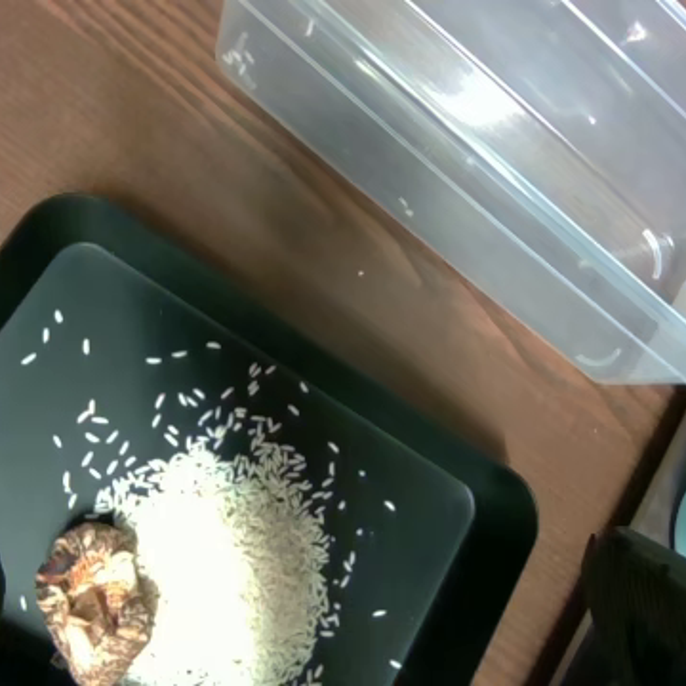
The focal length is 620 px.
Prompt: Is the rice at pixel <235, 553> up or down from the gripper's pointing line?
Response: down

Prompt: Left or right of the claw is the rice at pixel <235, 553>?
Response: left

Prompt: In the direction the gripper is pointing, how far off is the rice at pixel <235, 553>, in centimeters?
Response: 14.5

